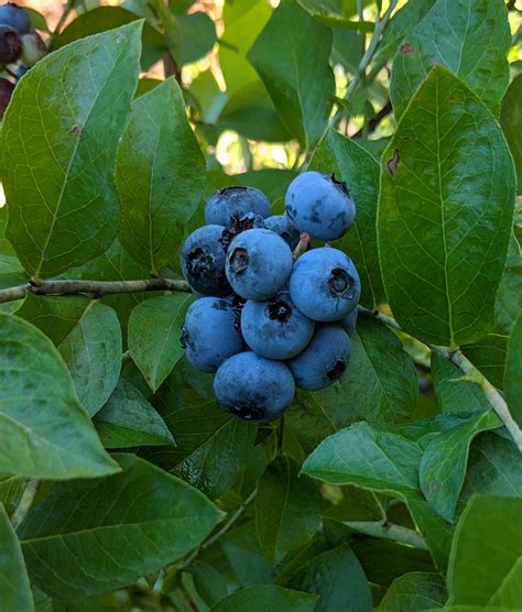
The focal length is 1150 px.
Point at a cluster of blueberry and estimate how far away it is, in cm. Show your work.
Position in the image: (271, 295)
Edges: (251, 418), (295, 178)
Size in the image = sqrt((295 - 251)**2 + (418 - 178)**2) = 244 px
Actual size ~ 4.9 cm
Distance from the camera = focal length * actual size / size in the image = 1150 * 4.9 / 244 = 23.1 cm
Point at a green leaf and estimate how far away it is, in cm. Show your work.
Position in the image: (444, 212)
Edges: (442, 342), (448, 74)
Size in the image = sqrt((448 - 442)**2 + (342 - 74)**2) = 268 px
Actual size ~ 5.4 cm
Distance from the camera = focal length * actual size / size in the image = 1150 * 5.4 / 268 = 23.2 cm
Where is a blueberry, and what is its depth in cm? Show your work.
Position in the image: (253, 386)
Edges: (215, 378), (293, 396)
Size in the image = sqrt((293 - 215)**2 + (396 - 378)**2) = 80 px
Actual size ~ 1.6 cm
Distance from the camera = focal length * actual size / size in the image = 1150 * 1.6 / 80 = 23.0 cm
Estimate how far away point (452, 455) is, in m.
0.214
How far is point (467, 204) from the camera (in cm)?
23.1
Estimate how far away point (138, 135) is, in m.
0.264
